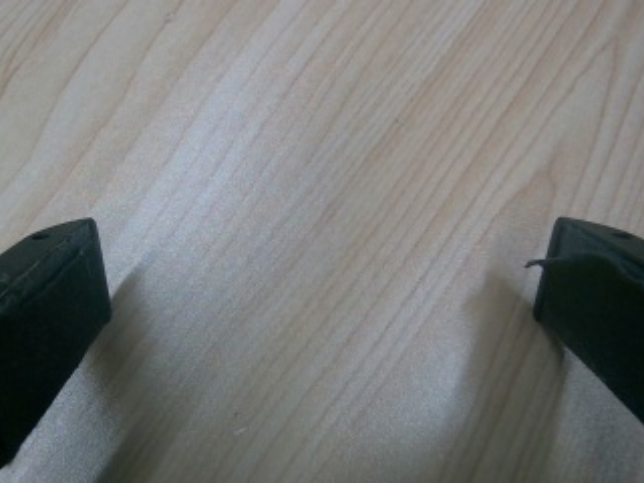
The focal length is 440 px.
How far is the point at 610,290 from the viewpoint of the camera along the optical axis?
0.072 meters

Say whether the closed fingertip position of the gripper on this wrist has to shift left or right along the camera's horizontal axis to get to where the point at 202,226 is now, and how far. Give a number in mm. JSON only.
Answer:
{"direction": "left", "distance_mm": 30}

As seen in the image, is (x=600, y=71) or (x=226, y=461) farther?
(x=600, y=71)

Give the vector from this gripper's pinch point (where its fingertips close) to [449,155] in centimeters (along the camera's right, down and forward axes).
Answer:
(3.1, -2.4, 0.2)

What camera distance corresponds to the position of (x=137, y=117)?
0.112 metres

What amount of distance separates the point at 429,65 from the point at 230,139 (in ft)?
0.198

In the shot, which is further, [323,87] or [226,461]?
[323,87]

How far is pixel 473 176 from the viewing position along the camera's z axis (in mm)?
112

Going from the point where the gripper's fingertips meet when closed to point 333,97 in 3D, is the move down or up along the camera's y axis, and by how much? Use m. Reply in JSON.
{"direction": "up", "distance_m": 0.041}

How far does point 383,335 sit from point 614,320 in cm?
4.1

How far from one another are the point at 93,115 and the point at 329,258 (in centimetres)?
7.3

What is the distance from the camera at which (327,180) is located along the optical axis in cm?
10.9

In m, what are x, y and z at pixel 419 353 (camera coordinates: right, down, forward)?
(0.020, 0.024, 0.094)

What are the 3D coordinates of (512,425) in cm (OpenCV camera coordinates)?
(3.8, 3.7, 9.0)

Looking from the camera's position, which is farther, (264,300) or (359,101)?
(359,101)

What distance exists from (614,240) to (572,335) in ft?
0.060

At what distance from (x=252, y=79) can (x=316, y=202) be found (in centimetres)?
4.2

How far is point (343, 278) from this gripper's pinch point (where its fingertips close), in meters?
0.015

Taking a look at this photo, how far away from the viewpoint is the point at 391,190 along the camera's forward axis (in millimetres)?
109

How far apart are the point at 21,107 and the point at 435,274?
0.116m

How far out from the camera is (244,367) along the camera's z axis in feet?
0.295

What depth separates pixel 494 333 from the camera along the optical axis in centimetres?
9.7

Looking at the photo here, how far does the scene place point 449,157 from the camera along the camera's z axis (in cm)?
11.4

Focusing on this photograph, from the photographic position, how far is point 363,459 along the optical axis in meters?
0.085

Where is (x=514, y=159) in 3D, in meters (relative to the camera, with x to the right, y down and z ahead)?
(0.049, -0.021, 0.115)
